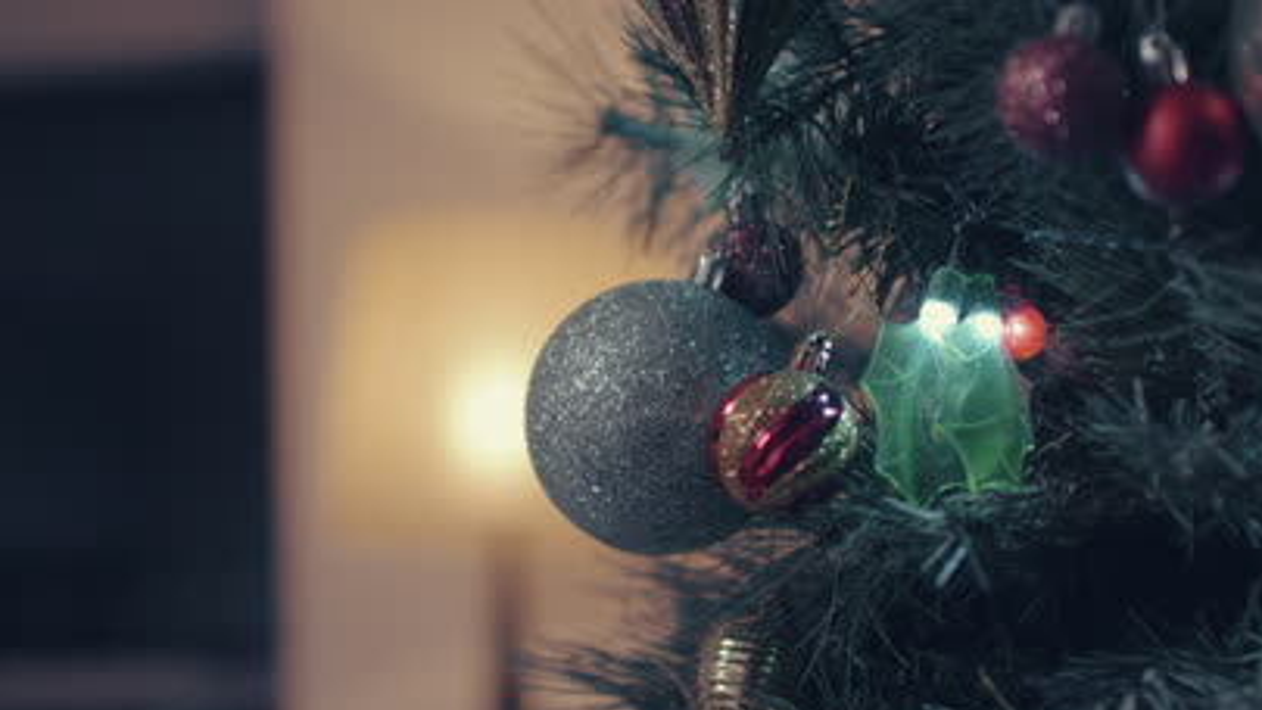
the red and gold ornament at pixel 783,431 width estimate (cm): 3.9
the silver glitter ornament ball at pixel 643,412 measured length (cm): 8.2
